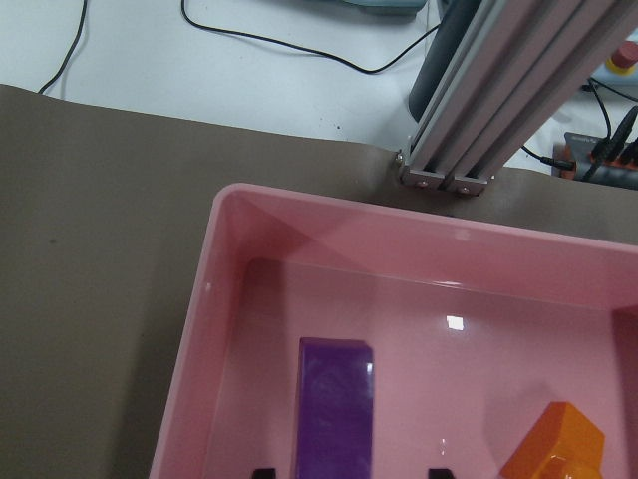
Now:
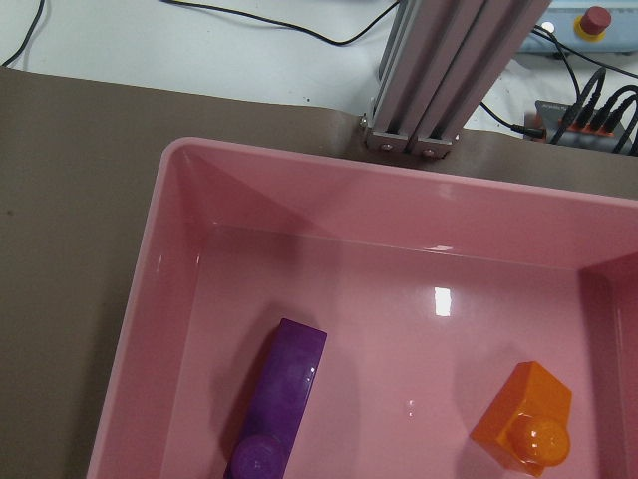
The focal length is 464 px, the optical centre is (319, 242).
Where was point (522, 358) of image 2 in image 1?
[555, 398]
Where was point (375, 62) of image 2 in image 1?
[405, 90]
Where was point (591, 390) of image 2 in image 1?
[622, 432]
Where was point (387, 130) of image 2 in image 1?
[424, 168]
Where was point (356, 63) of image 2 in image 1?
[386, 91]
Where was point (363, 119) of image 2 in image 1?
[399, 155]
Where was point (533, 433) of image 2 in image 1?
[568, 477]
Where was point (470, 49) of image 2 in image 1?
[512, 100]
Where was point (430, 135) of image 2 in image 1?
[466, 174]
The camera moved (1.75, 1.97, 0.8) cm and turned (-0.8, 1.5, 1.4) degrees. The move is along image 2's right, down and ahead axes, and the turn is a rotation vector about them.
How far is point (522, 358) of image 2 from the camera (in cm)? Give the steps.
Same point in image 1: (555, 398)
Lens distortion: small
Corrected for the turn = (555, 398) rotated by (0.8, -1.5, -1.4) degrees = (542, 383)
Shift in y = 383 - 358 = 25 px
Pixels from centre = 383 - 242 = 141 px
Depth = (focal length * move down - pixels from centre * move ahead) / shift = (464 * 1.97 - 141 * 0.8) / 25 = (914.08 - 112.8) / 25 = 801.28 / 25 = 32.1 cm
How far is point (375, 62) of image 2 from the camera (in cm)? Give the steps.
Same point in image 1: (405, 90)
Lens distortion: small
Corrected for the turn = (405, 90) rotated by (0.8, -1.5, -1.4) degrees = (389, 82)
Shift in y = 82 - 62 = 20 px
Pixels from centre = 82 - 242 = -160 px
Depth = (focal length * move down - pixels from centre * move ahead) / shift = (464 * 1.97 - (-160) * 0.8) / 20 = (914.08 - (-128)) / 20 = 1042.08 / 20 = 52.1 cm
